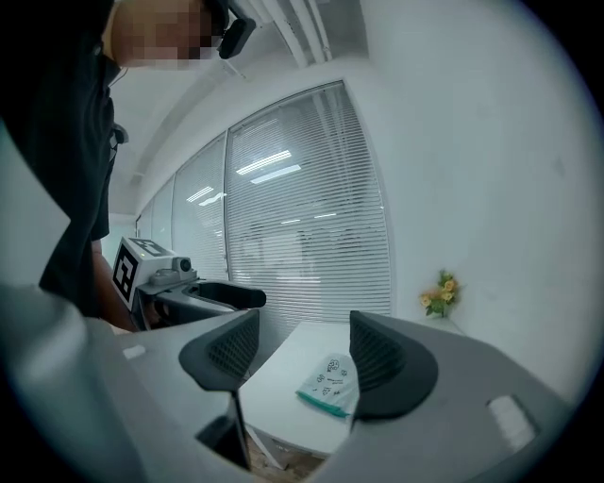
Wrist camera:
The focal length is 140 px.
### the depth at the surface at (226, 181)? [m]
Looks like 1.048 m.

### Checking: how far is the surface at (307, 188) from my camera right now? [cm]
It's roughly 80.9 cm from the lens.

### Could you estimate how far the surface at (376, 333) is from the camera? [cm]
6.2 cm from the camera.

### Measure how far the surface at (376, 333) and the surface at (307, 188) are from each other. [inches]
They're about 32.7 in apart.

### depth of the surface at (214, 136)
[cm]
Close to 113.4 cm.

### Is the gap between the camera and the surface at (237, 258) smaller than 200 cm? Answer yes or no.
Yes

